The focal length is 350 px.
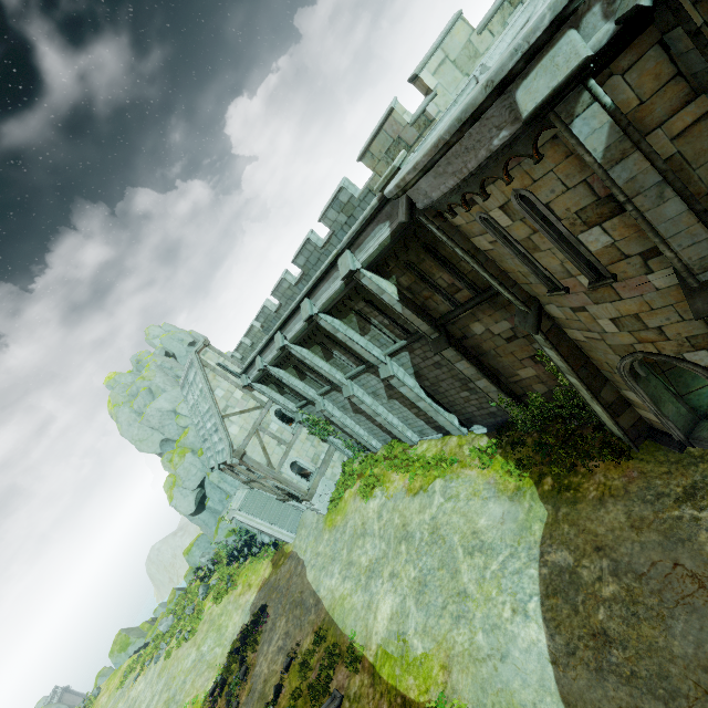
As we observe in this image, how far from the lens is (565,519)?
1103 cm

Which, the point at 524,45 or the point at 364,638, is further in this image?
the point at 364,638

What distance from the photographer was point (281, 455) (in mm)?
24266

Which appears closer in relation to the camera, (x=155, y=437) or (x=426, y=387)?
(x=426, y=387)

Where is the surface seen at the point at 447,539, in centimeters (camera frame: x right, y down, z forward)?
(366, 725, 1384)

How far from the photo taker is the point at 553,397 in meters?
13.4

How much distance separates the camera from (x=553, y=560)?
10578mm

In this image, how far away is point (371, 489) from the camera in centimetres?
2083

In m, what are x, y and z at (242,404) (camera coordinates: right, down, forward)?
(-7.58, 3.43, 24.14)

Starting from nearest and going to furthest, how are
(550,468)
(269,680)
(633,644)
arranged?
(633,644) → (550,468) → (269,680)

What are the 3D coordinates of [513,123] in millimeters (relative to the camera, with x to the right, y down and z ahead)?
(2337, -3372, 5176)

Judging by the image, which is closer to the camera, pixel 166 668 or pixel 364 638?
pixel 364 638

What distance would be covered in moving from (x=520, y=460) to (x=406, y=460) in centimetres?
684

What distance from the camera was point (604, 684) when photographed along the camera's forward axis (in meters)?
8.05

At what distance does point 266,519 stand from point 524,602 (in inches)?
881

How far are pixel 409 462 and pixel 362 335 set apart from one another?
765cm

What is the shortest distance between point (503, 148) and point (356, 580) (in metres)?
18.8

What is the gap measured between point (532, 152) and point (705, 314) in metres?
3.87

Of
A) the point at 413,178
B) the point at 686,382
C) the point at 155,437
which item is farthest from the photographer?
the point at 155,437

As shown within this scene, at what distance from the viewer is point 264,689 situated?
1830 centimetres

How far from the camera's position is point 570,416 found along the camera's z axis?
13109 millimetres

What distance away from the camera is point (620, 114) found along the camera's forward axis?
461 centimetres

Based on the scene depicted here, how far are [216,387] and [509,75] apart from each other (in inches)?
898
